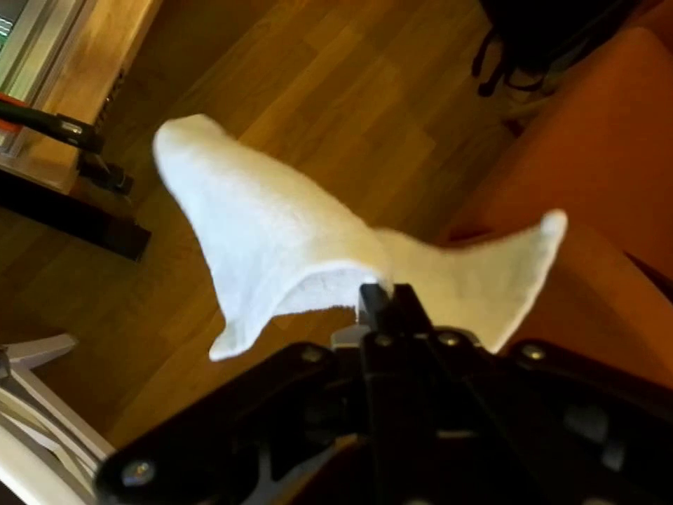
Point to a clamp. If it isn't there, say "unknown".

42,126

